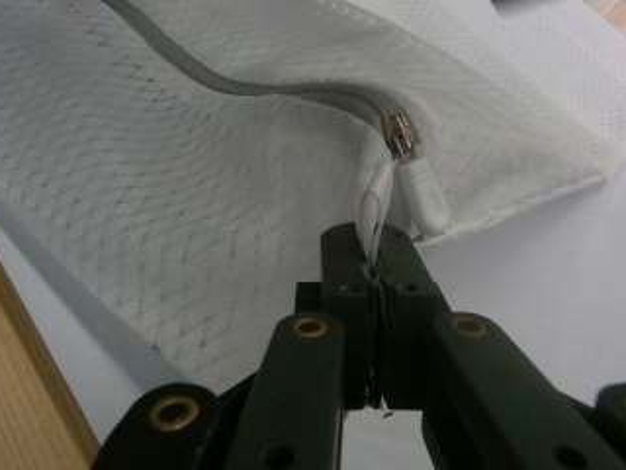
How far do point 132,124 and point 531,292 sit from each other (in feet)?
0.618

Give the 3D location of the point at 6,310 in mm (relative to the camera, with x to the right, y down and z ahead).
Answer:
(-96, 24, 135)

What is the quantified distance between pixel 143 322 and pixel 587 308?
194 mm

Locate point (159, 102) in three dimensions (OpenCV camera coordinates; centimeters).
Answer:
(-6.4, -5.5, 17.9)

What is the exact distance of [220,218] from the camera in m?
0.160

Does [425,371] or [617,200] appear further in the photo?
[617,200]

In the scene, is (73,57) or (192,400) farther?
(73,57)

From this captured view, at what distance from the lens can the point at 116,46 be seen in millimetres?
182

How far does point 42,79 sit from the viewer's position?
0.171 m

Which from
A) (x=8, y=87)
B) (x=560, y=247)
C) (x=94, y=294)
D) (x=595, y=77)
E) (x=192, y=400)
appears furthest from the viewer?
(x=595, y=77)

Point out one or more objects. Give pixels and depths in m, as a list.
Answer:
- zip tape [233, 83]: 0.182 m

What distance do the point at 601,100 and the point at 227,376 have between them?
0.321 m

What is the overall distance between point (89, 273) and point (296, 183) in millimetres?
77

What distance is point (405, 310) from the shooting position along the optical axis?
75mm

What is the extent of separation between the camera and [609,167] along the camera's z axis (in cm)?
26.2

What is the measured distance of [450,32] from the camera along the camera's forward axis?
0.284 metres

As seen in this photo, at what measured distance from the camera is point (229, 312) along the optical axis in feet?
0.447

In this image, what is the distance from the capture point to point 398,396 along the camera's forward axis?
0.250ft
